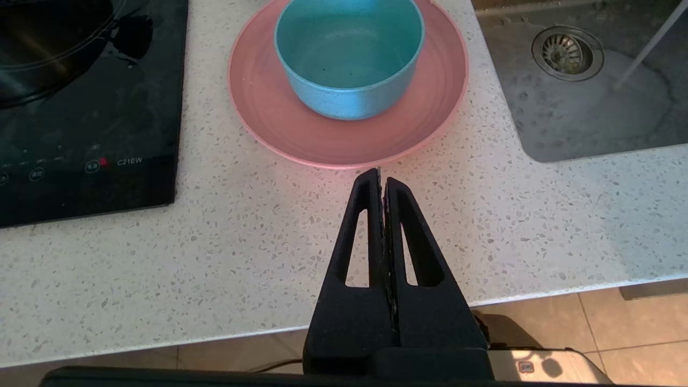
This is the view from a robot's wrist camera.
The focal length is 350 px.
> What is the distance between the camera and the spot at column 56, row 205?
10.9 inches
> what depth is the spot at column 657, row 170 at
10.4 inches
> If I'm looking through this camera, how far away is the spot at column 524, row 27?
12.7 inches
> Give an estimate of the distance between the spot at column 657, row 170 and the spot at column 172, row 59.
16.5 inches
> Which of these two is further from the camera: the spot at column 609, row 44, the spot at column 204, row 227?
the spot at column 609, row 44
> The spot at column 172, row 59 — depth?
12.7 inches
